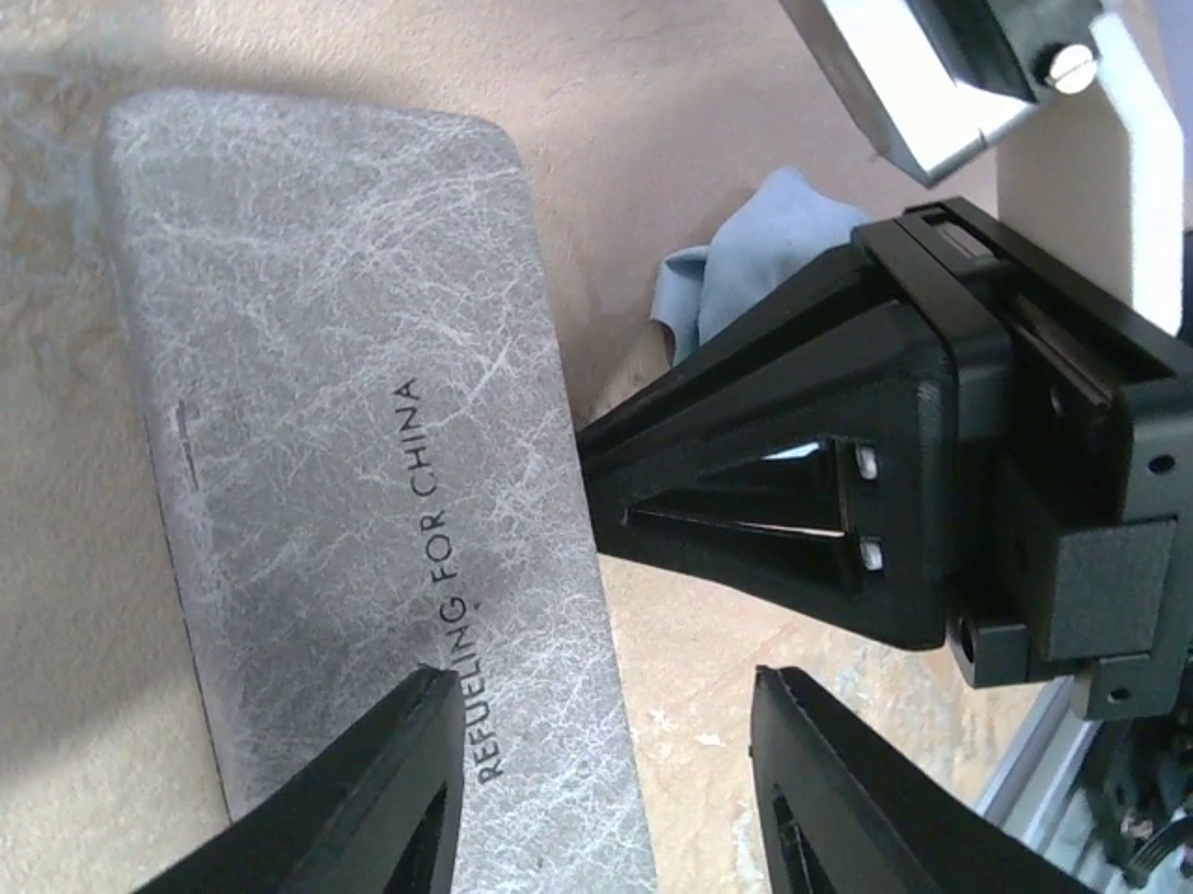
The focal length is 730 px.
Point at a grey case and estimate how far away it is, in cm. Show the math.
Position in the image: (338, 317)
Edge pixels: (168, 535), (575, 458)
Apparent size = √((575 - 168)² + (535 - 458)²) = 414 px
True size ≈ 6.4 cm
Distance from the camera = focal length · true size / apparent size = 730 · 6.4 / 414 = 11.3 cm
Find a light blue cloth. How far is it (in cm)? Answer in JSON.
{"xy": [789, 224], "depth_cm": 19.8}
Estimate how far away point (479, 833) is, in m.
0.117
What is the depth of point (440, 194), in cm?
12.0
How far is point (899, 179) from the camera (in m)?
0.263
